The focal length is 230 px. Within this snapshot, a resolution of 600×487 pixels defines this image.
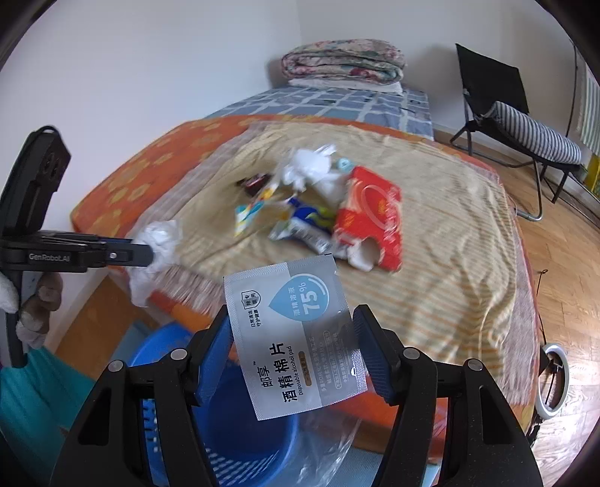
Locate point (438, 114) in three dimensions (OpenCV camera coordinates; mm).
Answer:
(1072, -1007, 1268)

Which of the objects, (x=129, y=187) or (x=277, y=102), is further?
(x=277, y=102)

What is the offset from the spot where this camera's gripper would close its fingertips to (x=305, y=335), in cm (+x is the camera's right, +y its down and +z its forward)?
(0.4, 0.5, -2.5)

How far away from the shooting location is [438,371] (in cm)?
6.5

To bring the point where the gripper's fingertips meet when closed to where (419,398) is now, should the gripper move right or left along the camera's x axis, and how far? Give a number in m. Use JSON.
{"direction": "right", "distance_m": 0.036}

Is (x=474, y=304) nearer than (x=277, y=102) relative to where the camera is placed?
Yes

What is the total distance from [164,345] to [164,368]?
288 mm

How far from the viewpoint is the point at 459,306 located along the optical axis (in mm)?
202

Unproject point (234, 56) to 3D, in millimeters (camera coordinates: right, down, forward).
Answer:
(-333, -1051, 902)

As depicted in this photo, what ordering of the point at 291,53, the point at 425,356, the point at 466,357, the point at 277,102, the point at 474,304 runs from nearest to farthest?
the point at 425,356 < the point at 466,357 < the point at 474,304 < the point at 277,102 < the point at 291,53

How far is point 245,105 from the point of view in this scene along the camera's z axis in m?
0.939

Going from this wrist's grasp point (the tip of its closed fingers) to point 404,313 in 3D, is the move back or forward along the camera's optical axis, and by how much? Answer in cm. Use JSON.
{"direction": "forward", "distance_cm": 7.9}

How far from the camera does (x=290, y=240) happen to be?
0.913ft

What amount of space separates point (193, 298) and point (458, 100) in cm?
191.8

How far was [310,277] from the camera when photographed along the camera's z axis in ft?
0.375

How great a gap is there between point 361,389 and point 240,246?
220 millimetres

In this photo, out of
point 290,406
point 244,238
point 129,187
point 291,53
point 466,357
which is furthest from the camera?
point 291,53

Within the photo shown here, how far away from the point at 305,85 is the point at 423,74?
89.8 centimetres

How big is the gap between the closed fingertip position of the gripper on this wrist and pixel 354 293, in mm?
117

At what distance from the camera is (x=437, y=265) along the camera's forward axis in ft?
0.782

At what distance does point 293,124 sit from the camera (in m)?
0.527

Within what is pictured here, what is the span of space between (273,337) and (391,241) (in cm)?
18.9

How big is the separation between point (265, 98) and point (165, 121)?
0.525 metres

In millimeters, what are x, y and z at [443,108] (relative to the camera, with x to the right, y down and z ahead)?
(1093, -1037, 1209)

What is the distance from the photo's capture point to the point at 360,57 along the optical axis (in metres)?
0.907

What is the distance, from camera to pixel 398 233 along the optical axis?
0.256m

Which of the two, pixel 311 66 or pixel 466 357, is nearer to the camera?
pixel 466 357
